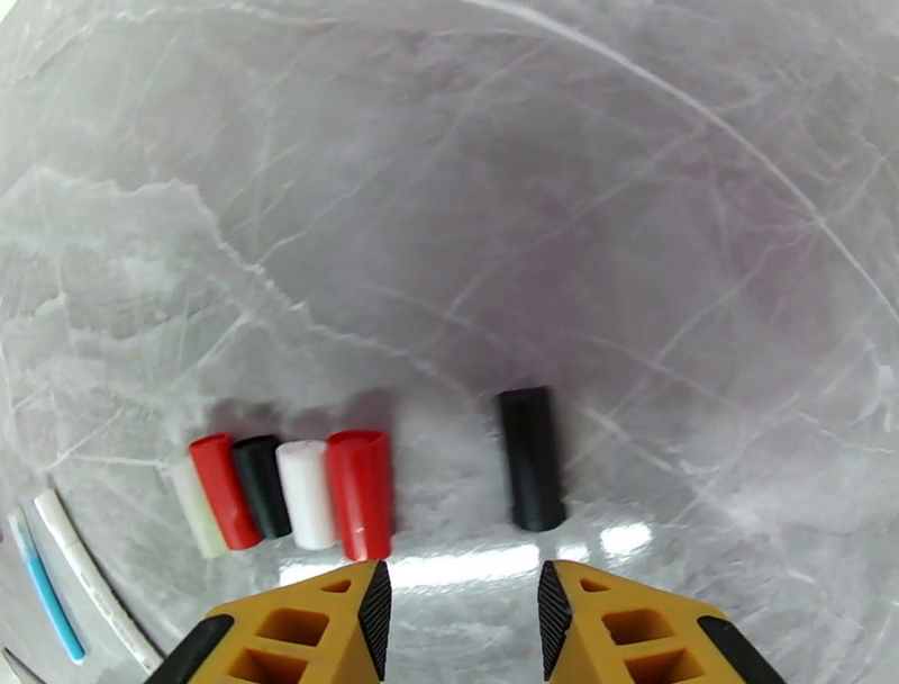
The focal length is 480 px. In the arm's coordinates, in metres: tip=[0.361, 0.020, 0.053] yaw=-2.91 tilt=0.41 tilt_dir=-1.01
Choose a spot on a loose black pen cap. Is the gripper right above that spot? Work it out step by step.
Loose black pen cap: pixel (530, 456)
Going straight down, the gripper lands at: (491, 496)
Error right in the picture ≈ 0.011 m
Error up in the picture ≈ 0.017 m
Picture right, in the arm's axes = (cos(yaw), sin(yaw)) = (cos(-2.91), sin(-2.91)) = (-0.973, -0.230)
Picture up, in the arm's axes = (-sin(yaw), cos(yaw)) = (0.230, -0.973)
Move = error right × picture right + error up × picture up = 0.011 × (-0.973, -0.230) + 0.017 × (0.230, -0.973) = (-0.007, -0.019) m
New position = tip + move = (0.361, 0.020) + (-0.007, -0.019) = (0.354, 0.001) m
Distance to move = √((-0.007)² + (-0.019)²) = 0.02025 m
Lined up (within 0.02 m)? 0.02025 ≥ 0.02, so no
